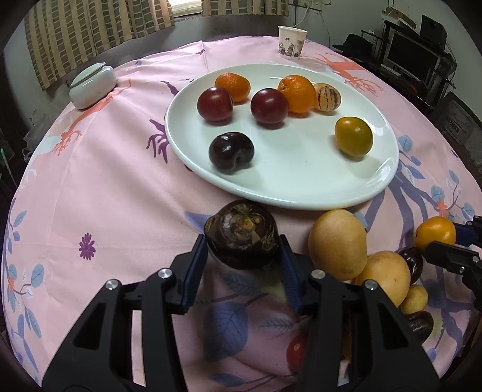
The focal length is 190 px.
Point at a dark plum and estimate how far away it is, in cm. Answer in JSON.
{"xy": [231, 150], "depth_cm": 13.4}
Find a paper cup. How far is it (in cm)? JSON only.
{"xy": [292, 38], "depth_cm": 30.2}
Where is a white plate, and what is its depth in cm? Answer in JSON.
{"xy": [298, 169], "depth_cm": 15.5}
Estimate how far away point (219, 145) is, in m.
0.14
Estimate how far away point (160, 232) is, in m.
0.13
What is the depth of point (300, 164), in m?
0.16
